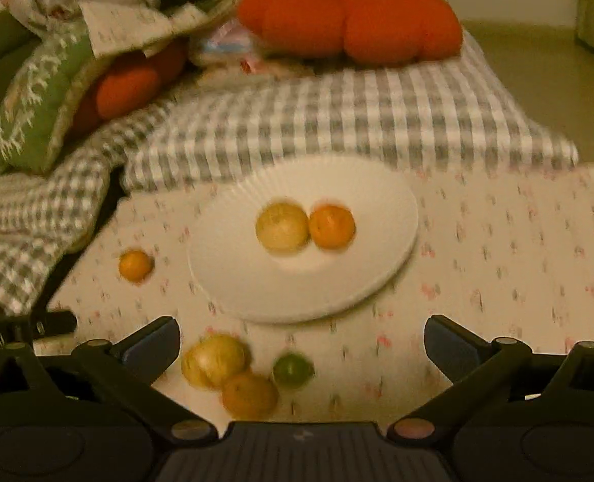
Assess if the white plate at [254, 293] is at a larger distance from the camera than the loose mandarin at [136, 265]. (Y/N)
N.
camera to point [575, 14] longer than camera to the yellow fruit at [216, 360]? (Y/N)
Y.
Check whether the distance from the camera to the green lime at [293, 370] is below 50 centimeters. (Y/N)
Y.
